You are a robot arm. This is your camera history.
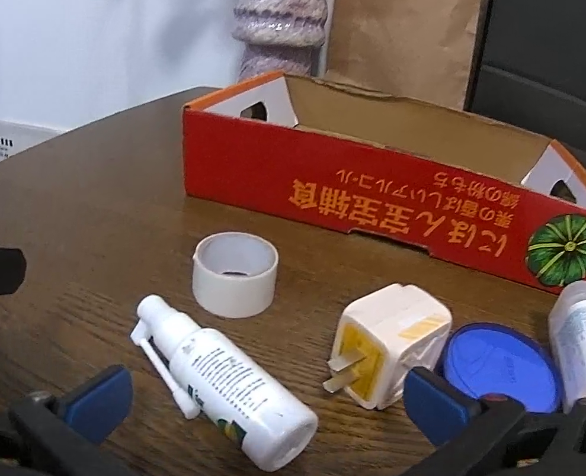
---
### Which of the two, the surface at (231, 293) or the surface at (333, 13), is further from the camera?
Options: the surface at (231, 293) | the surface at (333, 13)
the surface at (333, 13)

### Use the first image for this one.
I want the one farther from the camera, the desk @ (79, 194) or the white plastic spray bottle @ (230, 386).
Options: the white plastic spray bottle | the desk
the desk

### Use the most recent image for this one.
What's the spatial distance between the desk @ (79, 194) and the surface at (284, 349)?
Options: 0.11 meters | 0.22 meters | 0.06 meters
0.22 meters

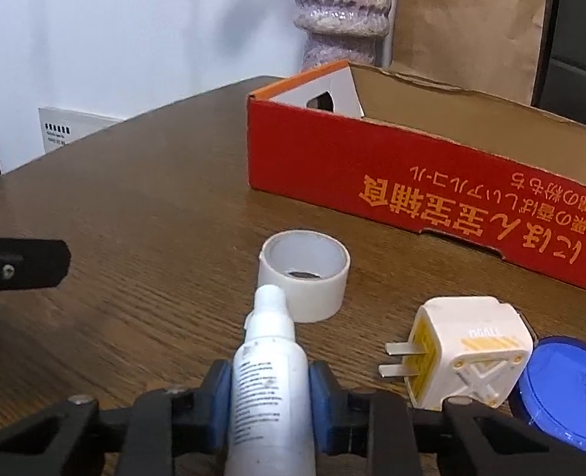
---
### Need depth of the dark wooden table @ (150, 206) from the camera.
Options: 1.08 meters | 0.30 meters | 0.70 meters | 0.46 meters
0.30 meters

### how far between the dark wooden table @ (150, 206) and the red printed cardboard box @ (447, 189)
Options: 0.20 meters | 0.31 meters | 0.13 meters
0.20 meters

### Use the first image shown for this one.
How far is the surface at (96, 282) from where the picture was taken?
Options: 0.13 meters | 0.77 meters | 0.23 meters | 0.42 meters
0.23 meters

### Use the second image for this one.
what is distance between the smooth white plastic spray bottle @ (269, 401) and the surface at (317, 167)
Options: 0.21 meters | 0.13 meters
0.21 meters

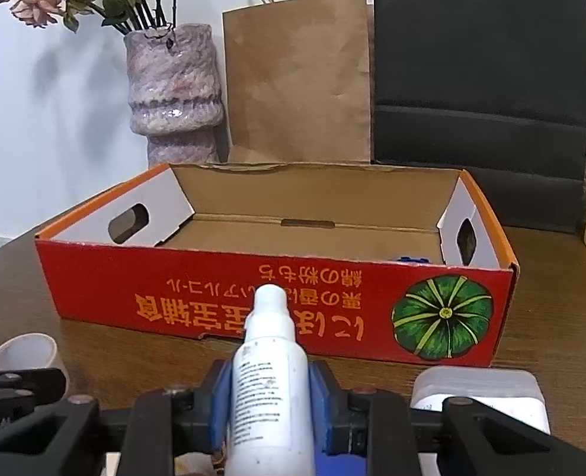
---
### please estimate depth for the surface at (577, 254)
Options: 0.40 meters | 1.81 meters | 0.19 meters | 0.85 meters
0.40 meters

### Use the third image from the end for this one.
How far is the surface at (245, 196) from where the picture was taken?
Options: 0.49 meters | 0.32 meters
0.32 meters

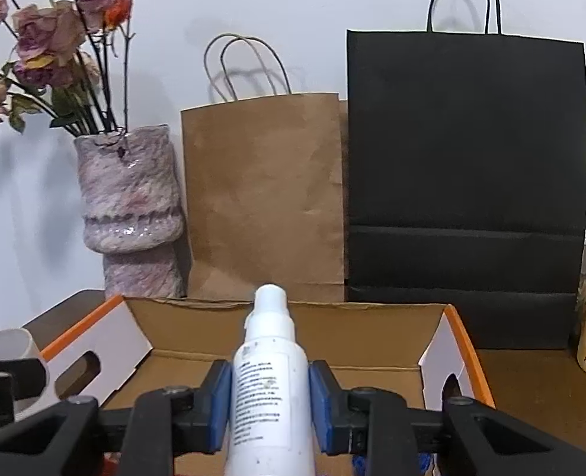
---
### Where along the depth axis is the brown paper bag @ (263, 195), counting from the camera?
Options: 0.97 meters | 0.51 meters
0.51 meters

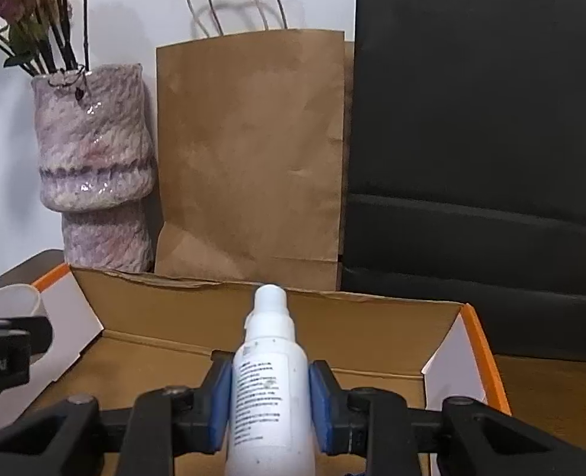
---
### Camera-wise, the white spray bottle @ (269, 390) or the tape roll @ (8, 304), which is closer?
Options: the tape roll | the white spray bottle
the white spray bottle

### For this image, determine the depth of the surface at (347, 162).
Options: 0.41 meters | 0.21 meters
0.41 meters

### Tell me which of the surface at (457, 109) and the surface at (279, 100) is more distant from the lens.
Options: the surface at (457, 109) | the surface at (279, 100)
the surface at (279, 100)

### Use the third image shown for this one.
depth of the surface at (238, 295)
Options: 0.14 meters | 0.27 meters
0.27 meters

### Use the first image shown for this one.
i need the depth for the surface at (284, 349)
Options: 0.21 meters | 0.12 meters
0.21 meters

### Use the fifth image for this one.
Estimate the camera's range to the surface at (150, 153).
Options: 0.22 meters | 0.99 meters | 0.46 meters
0.46 meters

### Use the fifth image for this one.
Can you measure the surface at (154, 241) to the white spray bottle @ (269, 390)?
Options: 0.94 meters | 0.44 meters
0.44 meters

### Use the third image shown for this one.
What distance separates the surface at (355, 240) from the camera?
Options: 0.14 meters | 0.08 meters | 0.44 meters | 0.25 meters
0.44 meters

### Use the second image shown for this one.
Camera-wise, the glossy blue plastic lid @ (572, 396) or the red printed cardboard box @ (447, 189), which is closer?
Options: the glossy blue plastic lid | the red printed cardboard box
the glossy blue plastic lid

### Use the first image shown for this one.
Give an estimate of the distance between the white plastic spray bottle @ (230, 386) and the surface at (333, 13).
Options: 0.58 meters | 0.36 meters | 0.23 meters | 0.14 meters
0.58 meters

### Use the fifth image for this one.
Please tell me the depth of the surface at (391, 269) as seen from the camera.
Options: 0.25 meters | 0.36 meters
0.36 meters

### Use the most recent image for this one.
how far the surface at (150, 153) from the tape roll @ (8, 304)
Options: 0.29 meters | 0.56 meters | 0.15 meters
0.29 meters

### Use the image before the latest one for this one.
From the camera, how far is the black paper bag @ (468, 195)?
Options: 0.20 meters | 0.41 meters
0.41 meters

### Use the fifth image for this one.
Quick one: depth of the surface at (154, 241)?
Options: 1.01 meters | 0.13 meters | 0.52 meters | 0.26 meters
0.52 meters

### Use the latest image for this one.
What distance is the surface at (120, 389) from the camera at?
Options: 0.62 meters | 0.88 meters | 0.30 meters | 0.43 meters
0.30 meters

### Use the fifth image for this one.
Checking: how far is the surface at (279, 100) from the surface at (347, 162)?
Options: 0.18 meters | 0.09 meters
0.09 meters

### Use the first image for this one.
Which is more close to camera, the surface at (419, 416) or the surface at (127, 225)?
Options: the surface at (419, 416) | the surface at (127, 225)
the surface at (419, 416)

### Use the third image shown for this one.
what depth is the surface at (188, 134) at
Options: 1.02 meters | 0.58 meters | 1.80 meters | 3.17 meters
0.58 meters

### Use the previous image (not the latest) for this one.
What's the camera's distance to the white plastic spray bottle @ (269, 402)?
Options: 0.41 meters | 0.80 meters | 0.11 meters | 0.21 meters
0.11 meters

